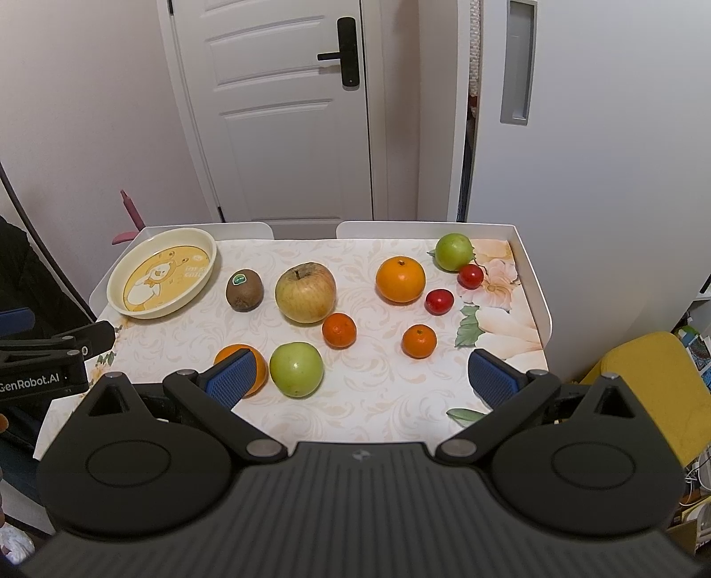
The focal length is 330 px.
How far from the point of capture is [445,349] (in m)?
0.363

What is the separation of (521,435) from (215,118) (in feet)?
4.994

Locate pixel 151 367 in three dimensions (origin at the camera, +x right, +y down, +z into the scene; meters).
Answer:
(-0.269, 0.122, 0.356)

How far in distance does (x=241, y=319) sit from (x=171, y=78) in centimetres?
130.2

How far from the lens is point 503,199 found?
1.714ft

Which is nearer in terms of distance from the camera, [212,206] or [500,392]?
[500,392]

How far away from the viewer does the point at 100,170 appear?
0.811 metres

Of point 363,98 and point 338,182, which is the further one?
point 338,182

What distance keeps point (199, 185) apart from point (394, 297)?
141.3 cm

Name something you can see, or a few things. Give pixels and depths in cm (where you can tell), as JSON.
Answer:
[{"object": "empty cream plate", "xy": [117, 280], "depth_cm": 44.7}, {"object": "large yellowish apple", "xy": [305, 291], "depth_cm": 36.4}, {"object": "kiwi", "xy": [245, 289], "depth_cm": 40.8}, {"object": "yellow seat", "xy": [653, 390]}, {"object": "floral cloth", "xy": [390, 400], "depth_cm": 32.1}]

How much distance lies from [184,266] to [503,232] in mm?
513

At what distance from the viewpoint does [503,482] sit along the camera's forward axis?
45mm

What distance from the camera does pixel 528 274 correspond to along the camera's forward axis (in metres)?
0.404

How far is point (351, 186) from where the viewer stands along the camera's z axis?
4.671 ft

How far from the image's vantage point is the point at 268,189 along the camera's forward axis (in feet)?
4.822

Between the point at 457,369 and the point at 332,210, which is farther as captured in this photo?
the point at 332,210

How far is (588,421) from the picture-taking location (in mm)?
55

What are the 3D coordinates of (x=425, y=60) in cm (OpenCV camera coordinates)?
(18.0, -58.7, 76.5)
